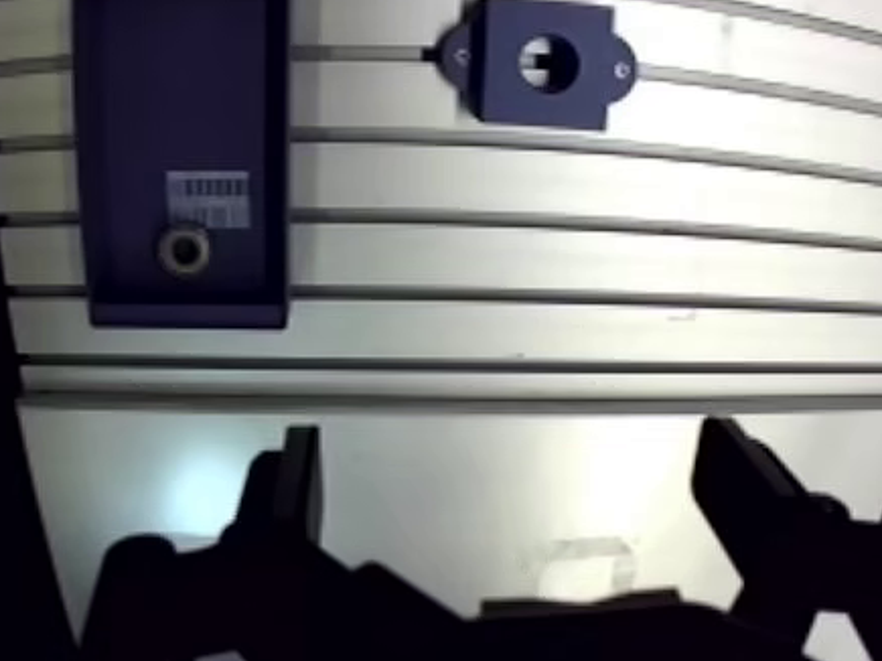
Width across the small white label near 211,191, please. Use centimetres. Just the number.
=> 3.5
Camera-to-bearing near 187,248 range? Use centimetres. Just the number.
=> 46.8
depth from camera for the small white label near 211,191
Use centimetres. Just the number.
=> 45.6
what depth is the blue tray near 179,86 at
Use centimetres. Just the number.
=> 42.9
I want to know how far the housing near 593,67 is from the small white label near 211,191. Use centimetres. Just the number.
=> 23.6
